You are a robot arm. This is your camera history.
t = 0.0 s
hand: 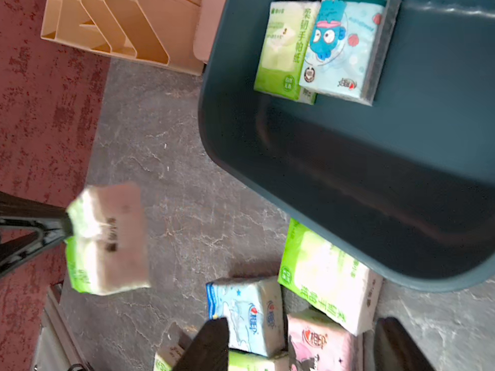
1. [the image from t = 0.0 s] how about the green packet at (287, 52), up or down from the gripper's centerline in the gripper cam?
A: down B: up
B
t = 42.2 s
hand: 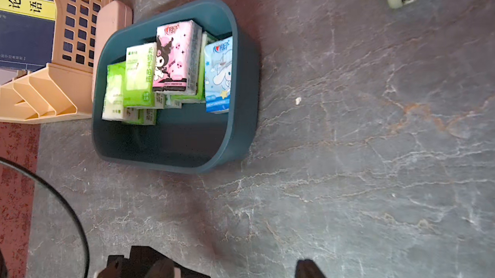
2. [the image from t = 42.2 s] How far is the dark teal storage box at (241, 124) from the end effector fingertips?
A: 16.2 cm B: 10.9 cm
A
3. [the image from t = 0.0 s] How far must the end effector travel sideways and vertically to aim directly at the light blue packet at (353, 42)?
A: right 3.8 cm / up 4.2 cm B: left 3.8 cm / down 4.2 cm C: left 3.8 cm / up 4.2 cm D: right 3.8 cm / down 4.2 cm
A
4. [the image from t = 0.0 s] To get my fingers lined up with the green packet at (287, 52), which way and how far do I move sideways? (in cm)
Left 0.9 cm.
